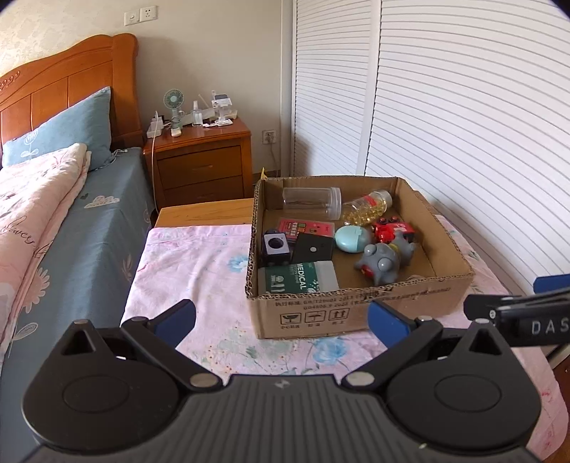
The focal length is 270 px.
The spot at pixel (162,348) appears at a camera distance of 72 millimeters.
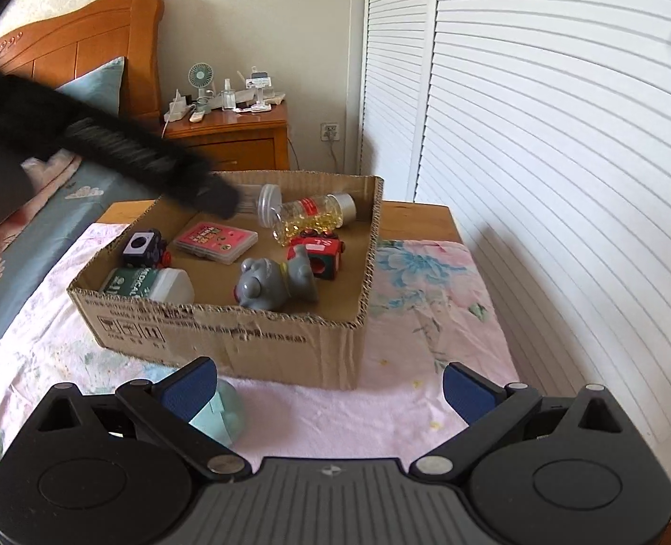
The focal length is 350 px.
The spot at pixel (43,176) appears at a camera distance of 726 millimeters.
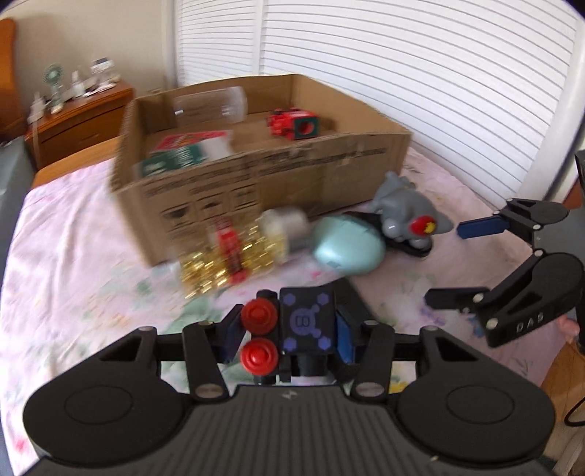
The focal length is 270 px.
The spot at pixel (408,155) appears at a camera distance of 342 millimeters.
